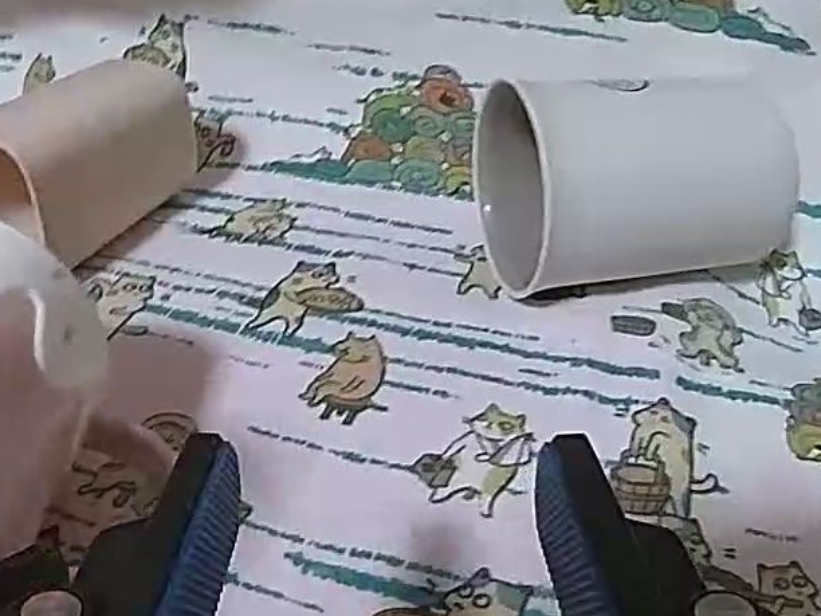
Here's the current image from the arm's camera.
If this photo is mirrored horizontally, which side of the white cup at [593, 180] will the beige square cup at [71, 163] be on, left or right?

right

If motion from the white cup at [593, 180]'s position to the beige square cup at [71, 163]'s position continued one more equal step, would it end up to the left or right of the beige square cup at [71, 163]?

left

